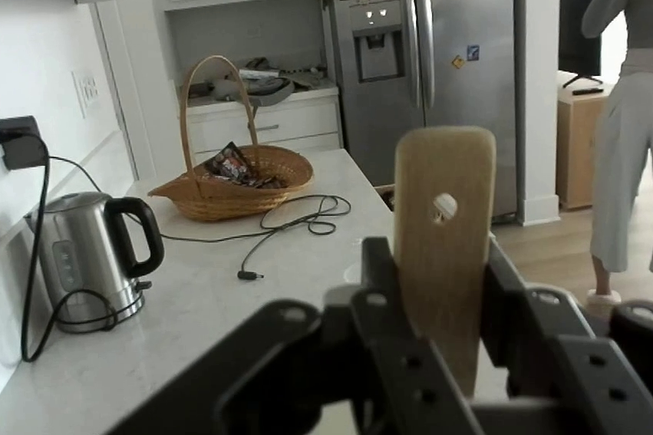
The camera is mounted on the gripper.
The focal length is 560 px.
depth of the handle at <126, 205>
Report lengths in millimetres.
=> about 849 mm
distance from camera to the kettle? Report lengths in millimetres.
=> about 828 mm
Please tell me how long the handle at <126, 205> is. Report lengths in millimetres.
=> about 123 mm
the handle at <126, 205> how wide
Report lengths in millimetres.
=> about 73 mm
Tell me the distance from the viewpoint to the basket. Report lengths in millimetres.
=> about 1185 mm
